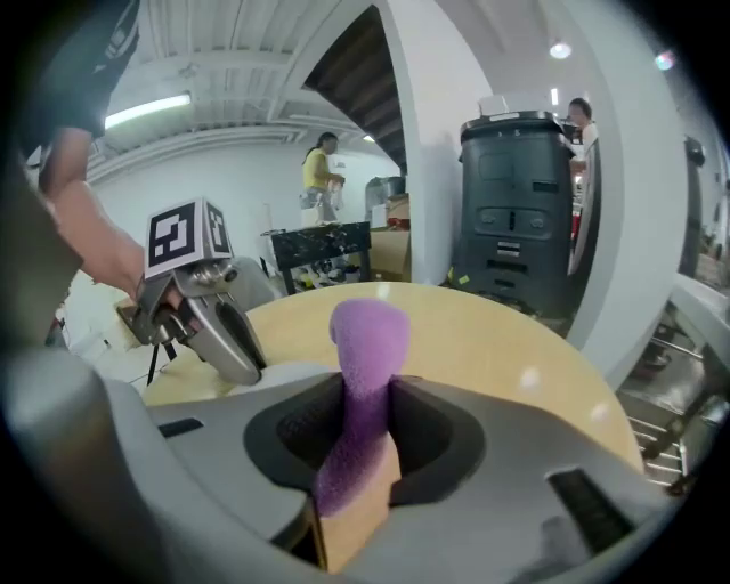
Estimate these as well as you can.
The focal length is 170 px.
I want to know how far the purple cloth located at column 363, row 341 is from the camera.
about 9.9 centimeters

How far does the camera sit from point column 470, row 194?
about 69.9 centimeters

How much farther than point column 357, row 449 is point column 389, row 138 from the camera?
about 181.0 centimeters

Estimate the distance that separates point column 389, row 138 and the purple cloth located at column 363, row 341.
about 279.9 centimeters

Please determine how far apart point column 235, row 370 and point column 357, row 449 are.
about 13.3 centimeters

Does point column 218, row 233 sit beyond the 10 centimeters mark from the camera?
yes

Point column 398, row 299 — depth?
about 31.3 centimeters

